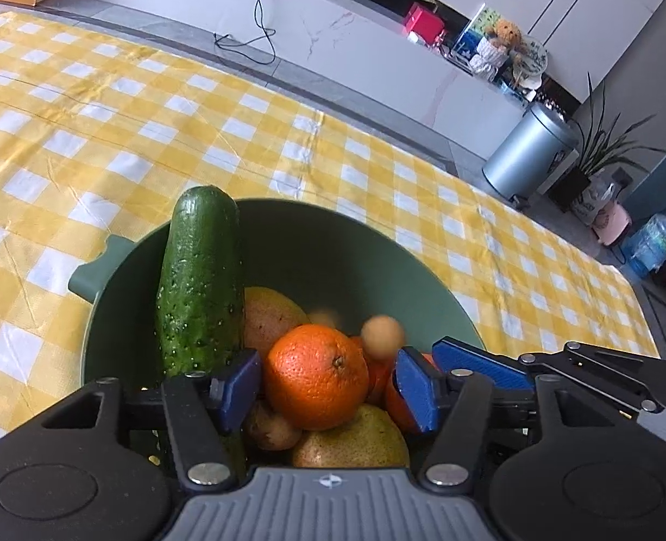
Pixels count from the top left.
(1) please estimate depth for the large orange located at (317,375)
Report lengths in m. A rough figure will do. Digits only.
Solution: 0.14
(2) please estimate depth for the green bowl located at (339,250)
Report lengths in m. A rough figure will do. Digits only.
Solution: 0.23
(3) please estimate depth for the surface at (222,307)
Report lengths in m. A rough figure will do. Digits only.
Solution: 0.15
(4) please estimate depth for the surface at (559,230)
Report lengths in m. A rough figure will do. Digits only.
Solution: 1.69
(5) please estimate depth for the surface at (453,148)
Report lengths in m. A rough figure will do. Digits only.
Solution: 1.64
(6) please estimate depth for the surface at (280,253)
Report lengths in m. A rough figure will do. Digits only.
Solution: 0.22
